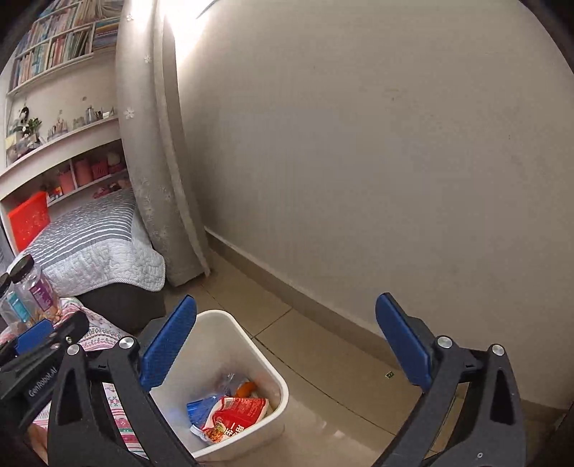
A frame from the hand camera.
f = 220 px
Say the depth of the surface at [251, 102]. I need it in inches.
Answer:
19.4in
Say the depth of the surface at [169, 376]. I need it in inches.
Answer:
12.8in
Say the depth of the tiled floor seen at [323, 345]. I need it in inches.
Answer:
21.9in
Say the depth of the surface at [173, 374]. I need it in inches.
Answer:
13.0in
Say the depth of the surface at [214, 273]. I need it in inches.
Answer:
33.7in
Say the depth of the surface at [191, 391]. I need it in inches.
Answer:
14.6in
